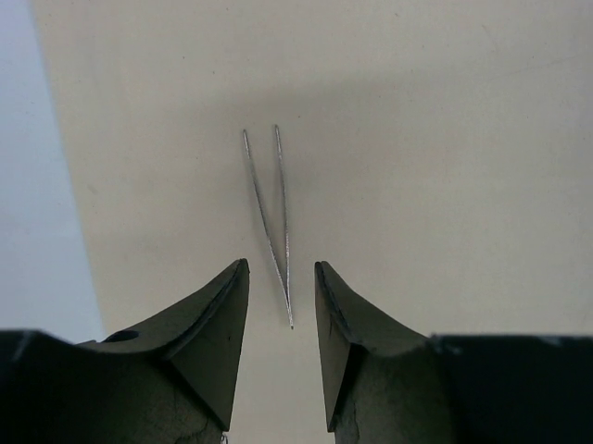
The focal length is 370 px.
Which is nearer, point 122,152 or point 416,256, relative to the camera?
point 122,152

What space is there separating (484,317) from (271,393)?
170 mm

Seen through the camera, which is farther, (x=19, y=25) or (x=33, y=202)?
(x=33, y=202)

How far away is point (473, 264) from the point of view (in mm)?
258

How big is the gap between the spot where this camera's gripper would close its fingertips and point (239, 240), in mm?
102

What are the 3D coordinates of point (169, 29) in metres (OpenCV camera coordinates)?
(-0.074, -0.116, 0.212)

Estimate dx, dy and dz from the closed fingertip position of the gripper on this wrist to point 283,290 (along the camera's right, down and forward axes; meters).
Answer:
(-0.002, 0.028, 0.106)

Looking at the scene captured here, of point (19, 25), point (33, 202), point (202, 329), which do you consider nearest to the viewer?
point (202, 329)

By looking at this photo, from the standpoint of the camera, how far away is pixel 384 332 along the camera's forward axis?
7.6 centimetres

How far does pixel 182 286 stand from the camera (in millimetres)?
252

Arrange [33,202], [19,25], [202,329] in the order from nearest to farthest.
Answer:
[202,329] → [19,25] → [33,202]

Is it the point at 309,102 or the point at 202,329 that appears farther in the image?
the point at 309,102

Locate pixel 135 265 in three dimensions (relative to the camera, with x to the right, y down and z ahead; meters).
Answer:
(-0.108, 0.027, 0.247)

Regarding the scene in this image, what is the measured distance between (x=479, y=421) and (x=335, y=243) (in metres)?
0.22

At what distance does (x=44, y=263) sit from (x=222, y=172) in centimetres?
13.7

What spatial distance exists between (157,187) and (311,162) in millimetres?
101

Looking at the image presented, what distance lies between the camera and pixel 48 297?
0.821 feet

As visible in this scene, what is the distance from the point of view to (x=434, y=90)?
8.95 inches

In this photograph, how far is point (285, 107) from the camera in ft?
0.74

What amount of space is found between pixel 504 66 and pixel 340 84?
10.4 cm

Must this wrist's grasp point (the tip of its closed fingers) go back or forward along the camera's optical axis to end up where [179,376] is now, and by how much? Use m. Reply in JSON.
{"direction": "back", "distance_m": 0.087}

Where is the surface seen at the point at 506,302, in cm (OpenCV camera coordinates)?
(15.6, 5.7, 26.7)

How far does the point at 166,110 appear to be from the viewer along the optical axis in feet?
0.73

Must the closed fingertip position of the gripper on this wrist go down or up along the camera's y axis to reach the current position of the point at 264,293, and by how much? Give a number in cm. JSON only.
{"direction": "down", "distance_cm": 3.0}

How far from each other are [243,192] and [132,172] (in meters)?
0.07

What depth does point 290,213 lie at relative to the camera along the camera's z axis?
0.797ft

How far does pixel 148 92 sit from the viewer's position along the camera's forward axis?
0.22 metres
